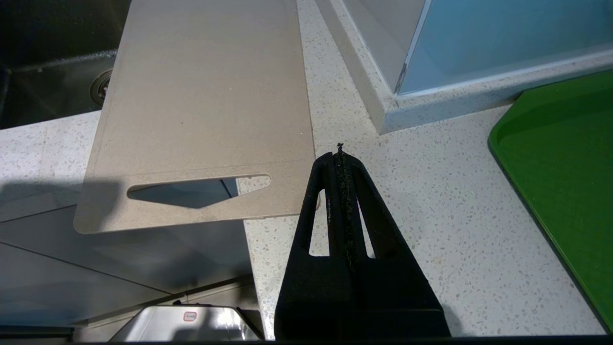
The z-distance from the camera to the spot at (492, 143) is 331 mm.
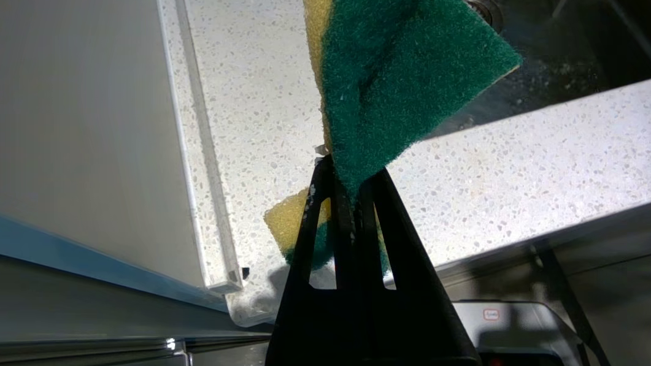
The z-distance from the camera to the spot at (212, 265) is 265 mm.
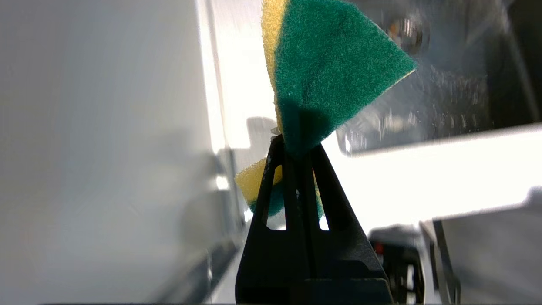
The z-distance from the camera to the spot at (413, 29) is 677 mm.
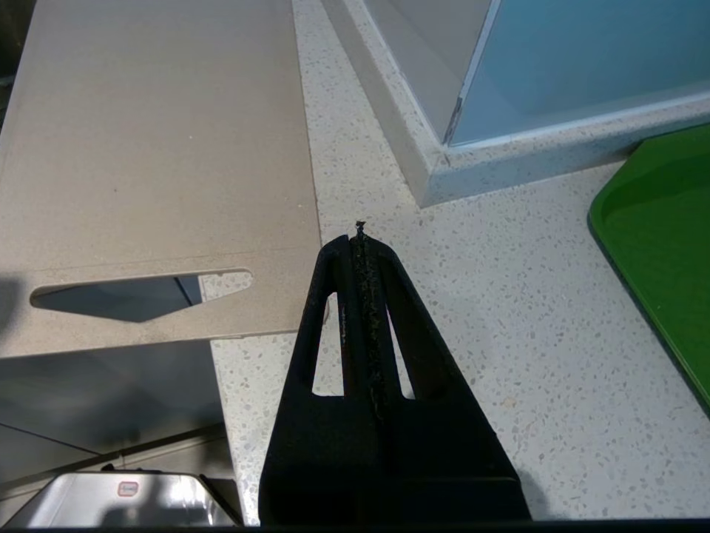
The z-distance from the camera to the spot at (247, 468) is 269 mm.
